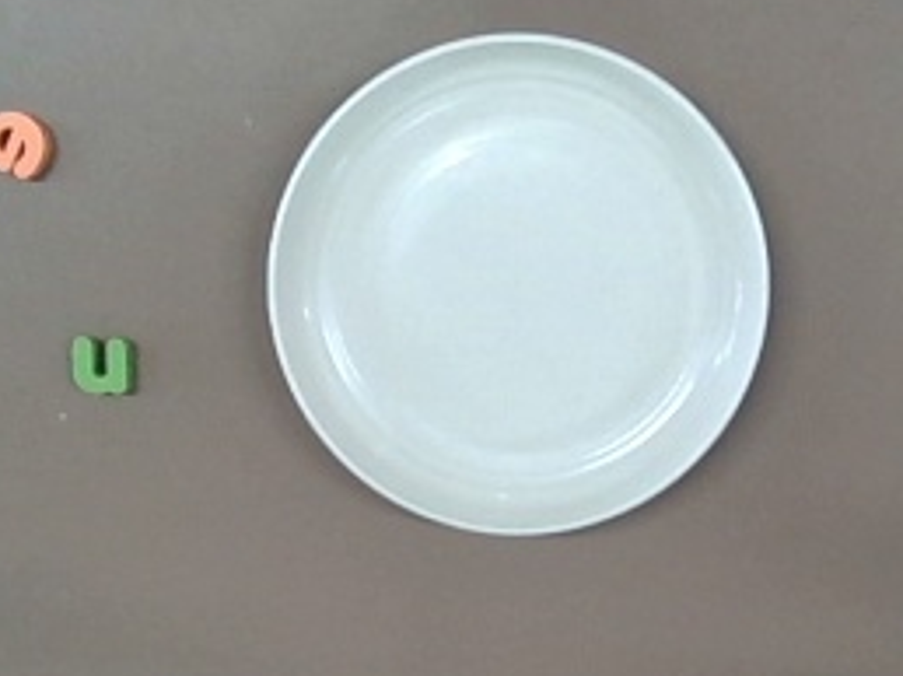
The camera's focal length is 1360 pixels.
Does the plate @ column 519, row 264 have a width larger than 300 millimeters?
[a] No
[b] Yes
[a] No
